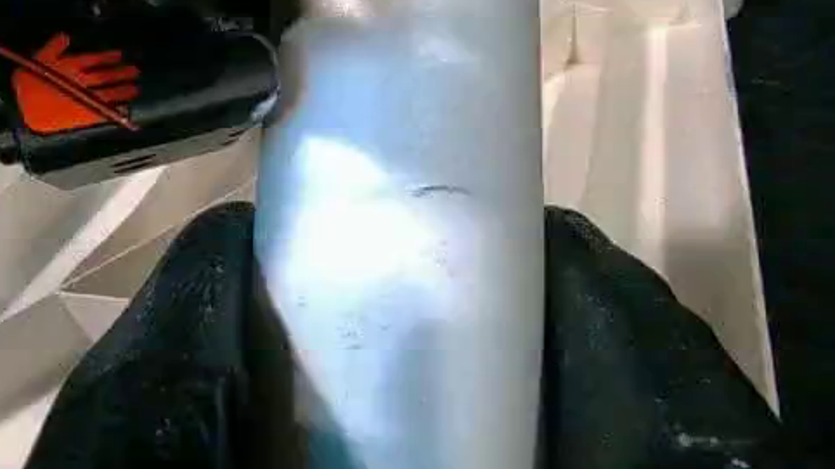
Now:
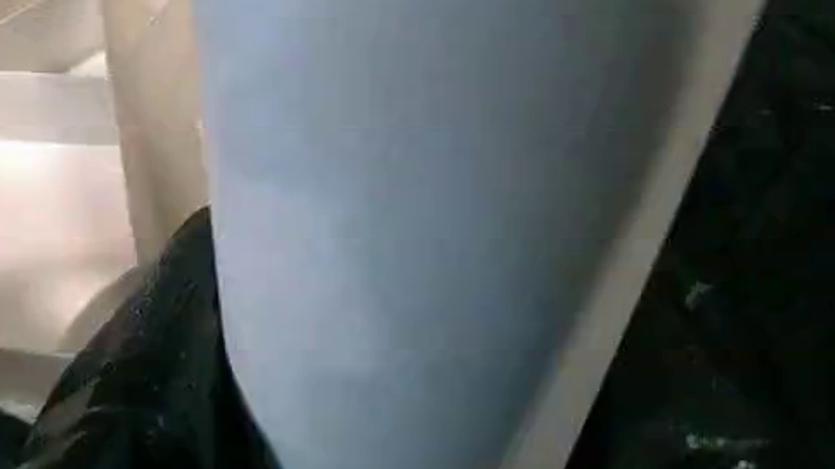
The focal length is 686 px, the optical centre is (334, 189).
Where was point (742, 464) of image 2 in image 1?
on the gripper
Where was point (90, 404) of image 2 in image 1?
on the gripper
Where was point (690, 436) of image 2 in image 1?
on the gripper
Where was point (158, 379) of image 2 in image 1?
on the gripper
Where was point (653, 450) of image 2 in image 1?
on the gripper
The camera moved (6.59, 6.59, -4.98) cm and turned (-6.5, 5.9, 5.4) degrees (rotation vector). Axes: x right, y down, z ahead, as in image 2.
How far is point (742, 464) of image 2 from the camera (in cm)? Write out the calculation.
Match in image 1: it moves with the camera, so can't triangulate
Depth by eye ≈ 5.7 cm
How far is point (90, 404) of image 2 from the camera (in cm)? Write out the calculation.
Match in image 1: it moves with the camera, so can't triangulate
Depth by eye ≈ 6.2 cm
